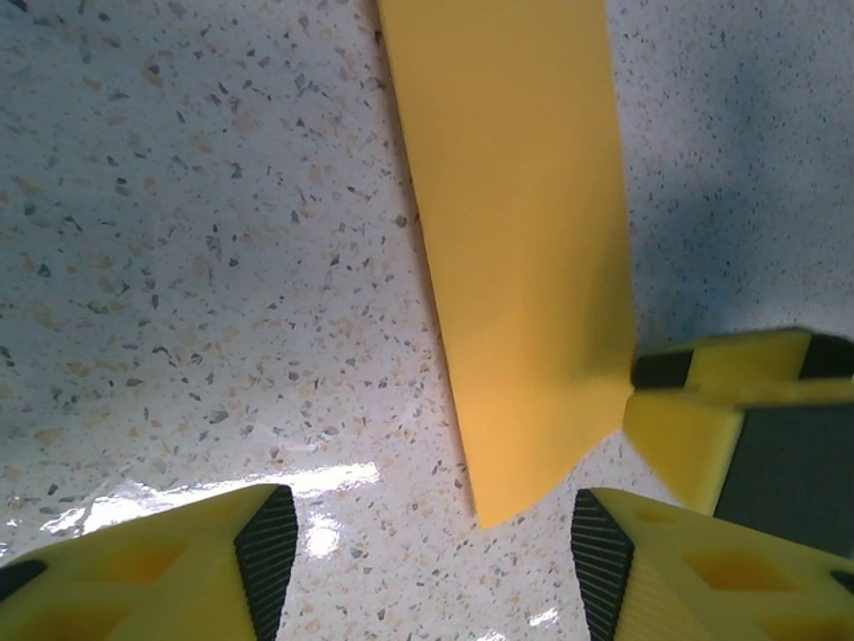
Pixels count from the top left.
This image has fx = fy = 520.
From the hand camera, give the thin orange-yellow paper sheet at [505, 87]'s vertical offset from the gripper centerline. 0.064 m up
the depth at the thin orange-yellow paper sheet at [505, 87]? About 0.161 m
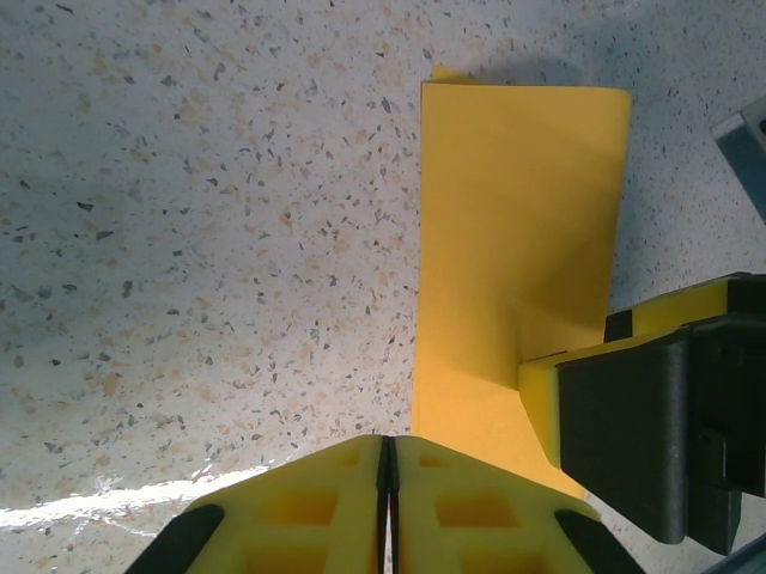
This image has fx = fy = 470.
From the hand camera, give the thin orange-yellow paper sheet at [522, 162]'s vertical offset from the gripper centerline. 0.033 m up
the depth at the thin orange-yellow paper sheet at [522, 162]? About 0.183 m
